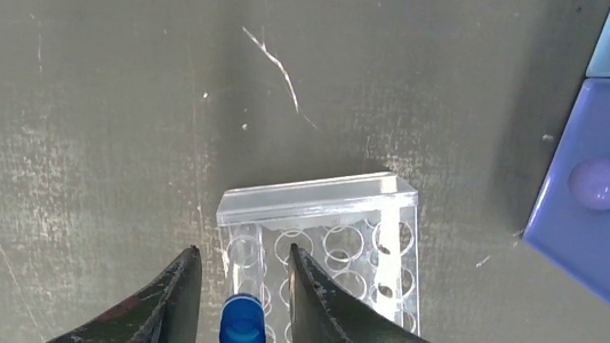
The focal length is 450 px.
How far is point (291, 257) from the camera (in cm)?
14.0
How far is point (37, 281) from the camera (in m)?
0.216
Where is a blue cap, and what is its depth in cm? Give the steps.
Location: (242, 337)
Edge pixels: (221, 326), (264, 326)
Apparent size = 264 - 221 = 43 px
Actual size ≈ 1.2 cm
Depth = focal length * actual size / apparent size = 450 * 1.2 / 43 = 12.6 cm
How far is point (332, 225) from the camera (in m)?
0.197
